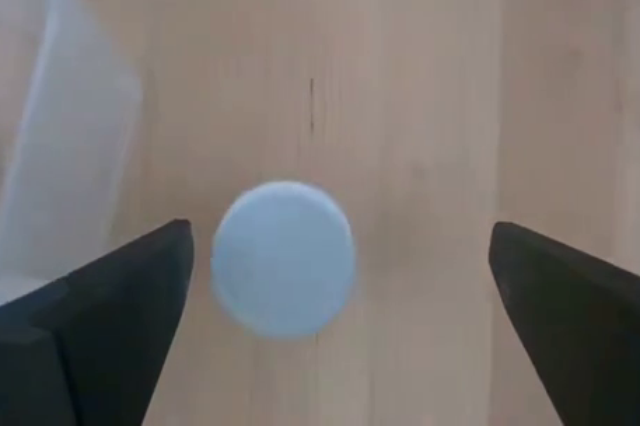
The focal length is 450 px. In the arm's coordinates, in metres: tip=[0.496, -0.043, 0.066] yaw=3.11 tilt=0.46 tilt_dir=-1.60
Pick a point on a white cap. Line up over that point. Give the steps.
White cap: at (282, 243)
Going straight down, the gripper lands at: (344, 247)
Offset right in the image ~ -0.015 m
Offset up in the image ~ 0.002 m
Image right, in the arm's axes = (cos(yaw), sin(yaw)) = (cos(3.11), sin(3.11)) = (-1.000, 0.032)
Image up, in the arm's axes = (-sin(yaw), cos(yaw)) = (-0.032, -1.000)
Move = offset right * image right + offset up * image up = -0.015 * (-1.000, 0.032) + 0.002 * (-0.032, -1.000) = (0.015, -0.002) m
Target = tip + move = (0.496, -0.043) + (0.015, -0.002) = (0.511, -0.045) m
Length of the move = sqrt(0.015**2 + (-0.002)**2) = 0.015 m
Lined up to begin with (within 0.02 m)? 0.015 < 0.02, so yes
